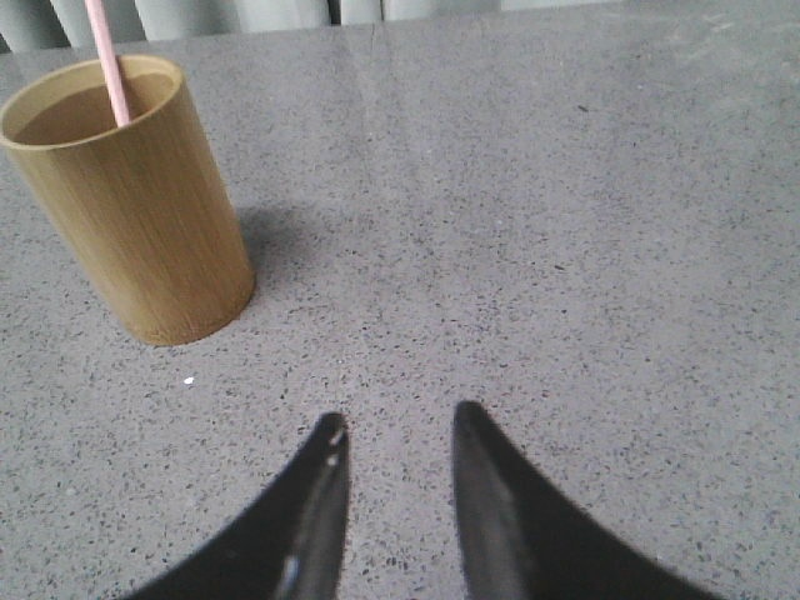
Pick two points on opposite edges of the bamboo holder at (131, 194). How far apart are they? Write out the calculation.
Actual size ≈ 14.5 cm
Edges: (75, 65), (178, 343)
Apparent size = √((178 - 75)² + (343 - 65)²) = 296 px
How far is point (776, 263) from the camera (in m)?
0.337
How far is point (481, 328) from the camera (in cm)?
32.5
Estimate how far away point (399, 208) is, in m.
0.402
